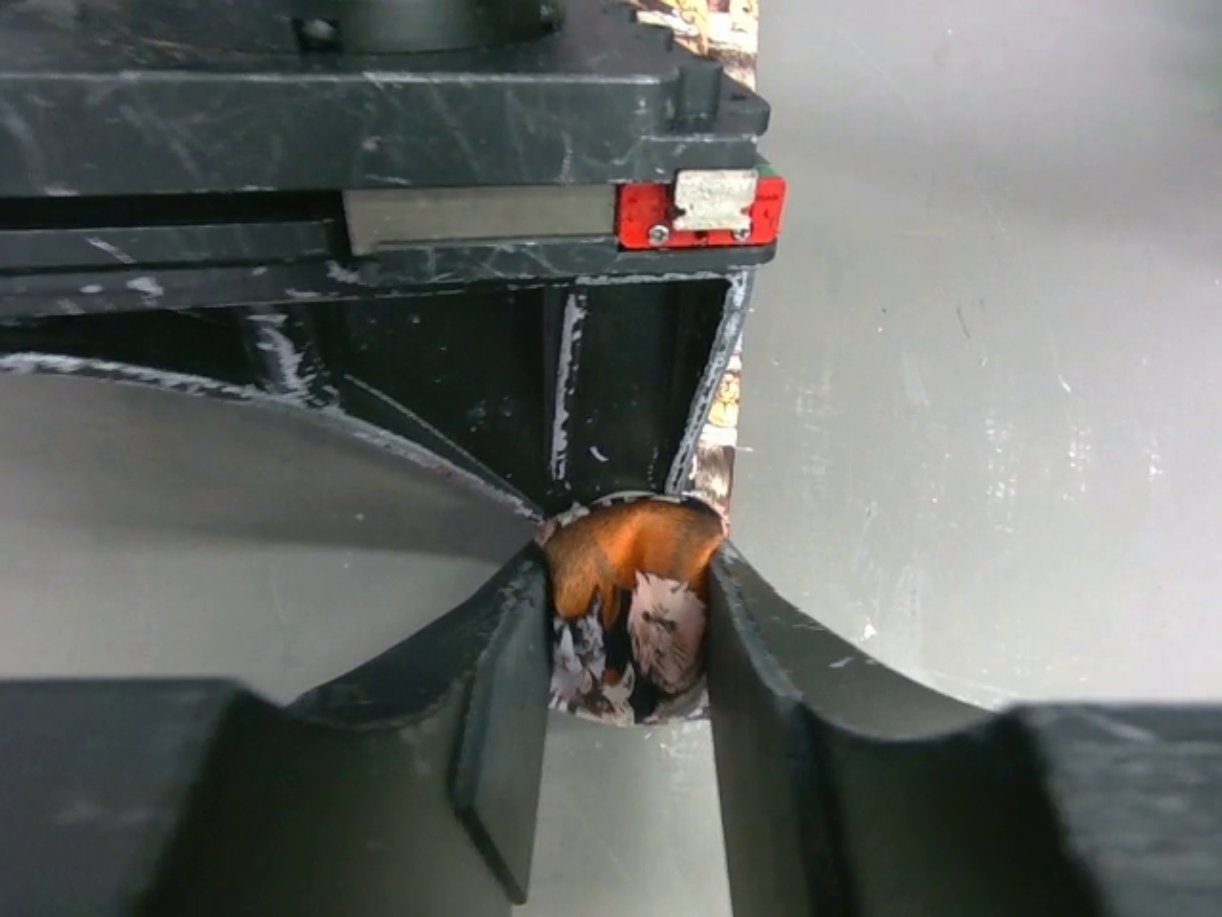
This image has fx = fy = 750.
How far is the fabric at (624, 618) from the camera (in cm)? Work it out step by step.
True size: about 4.1 cm
Edge pixels: (618, 725), (633, 494)
Size in pixels = sqrt((633 - 618)^2 + (725 - 494)^2) = 231 px
Depth = focal length * true size / size in pixels = 750 * 4.1 / 231 = 13.3 cm
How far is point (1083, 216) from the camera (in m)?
0.214
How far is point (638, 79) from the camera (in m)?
0.072
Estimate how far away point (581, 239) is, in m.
0.084
